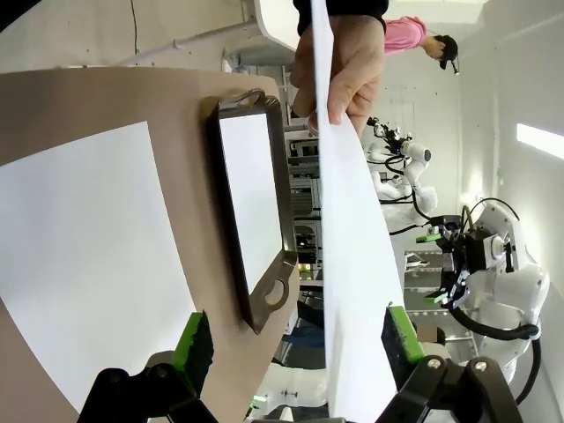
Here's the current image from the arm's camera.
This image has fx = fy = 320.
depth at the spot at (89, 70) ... 224 mm
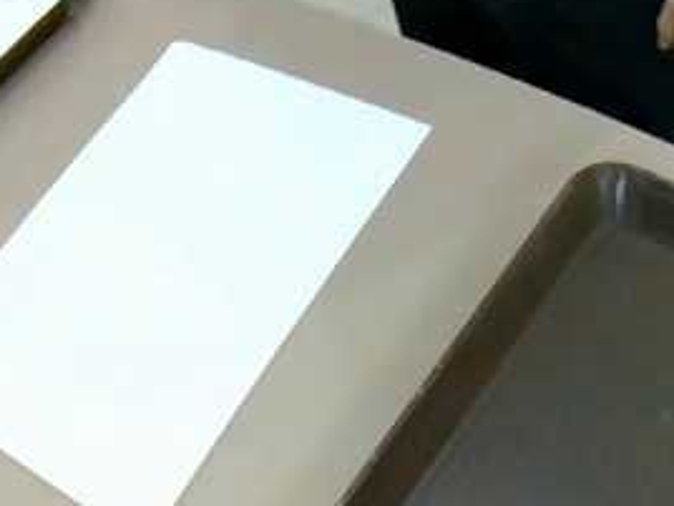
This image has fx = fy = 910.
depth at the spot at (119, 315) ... 523 mm
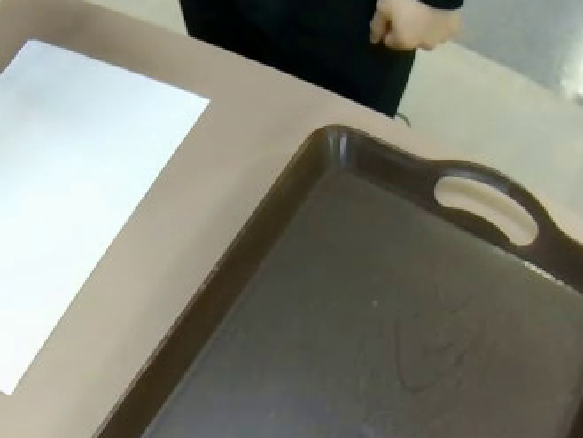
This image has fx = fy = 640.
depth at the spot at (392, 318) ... 439 mm
